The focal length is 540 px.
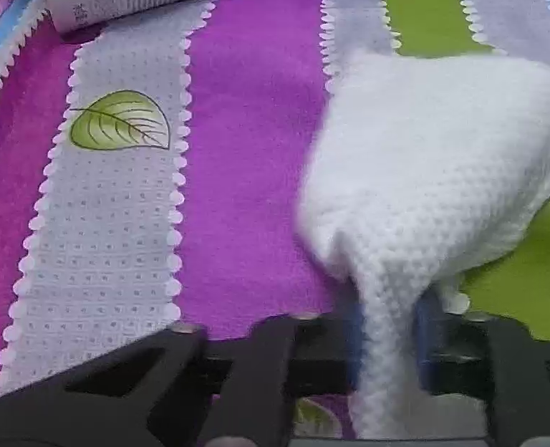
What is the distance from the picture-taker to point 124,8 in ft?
0.88

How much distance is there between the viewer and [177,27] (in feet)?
0.87

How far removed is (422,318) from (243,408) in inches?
2.13

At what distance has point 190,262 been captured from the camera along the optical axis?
0.599ft

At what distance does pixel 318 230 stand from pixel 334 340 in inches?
2.30

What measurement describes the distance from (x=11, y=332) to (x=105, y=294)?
3.8 centimetres

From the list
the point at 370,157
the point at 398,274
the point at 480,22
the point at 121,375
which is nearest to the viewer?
the point at 121,375

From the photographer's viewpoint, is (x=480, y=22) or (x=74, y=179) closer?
(x=74, y=179)

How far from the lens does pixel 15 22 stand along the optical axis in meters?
0.28

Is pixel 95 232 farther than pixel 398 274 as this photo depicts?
Yes

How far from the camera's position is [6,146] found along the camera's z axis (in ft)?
0.72

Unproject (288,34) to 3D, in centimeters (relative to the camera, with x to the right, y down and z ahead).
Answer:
(0.5, -9.4, 25.7)

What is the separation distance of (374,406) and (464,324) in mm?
39

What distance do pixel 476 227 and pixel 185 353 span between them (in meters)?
0.09

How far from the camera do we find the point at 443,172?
150mm

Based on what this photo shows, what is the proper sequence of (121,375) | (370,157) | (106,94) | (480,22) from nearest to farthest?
(121,375), (370,157), (106,94), (480,22)

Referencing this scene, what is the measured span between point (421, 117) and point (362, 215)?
4.5cm

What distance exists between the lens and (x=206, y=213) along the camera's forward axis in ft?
0.64

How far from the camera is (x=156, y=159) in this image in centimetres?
21.1

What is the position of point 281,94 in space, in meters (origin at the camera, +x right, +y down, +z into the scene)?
(0.002, -0.052, 0.216)

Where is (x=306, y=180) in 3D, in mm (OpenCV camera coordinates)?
(10, -14, 169)

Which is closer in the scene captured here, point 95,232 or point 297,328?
point 297,328

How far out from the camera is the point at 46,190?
0.20 m
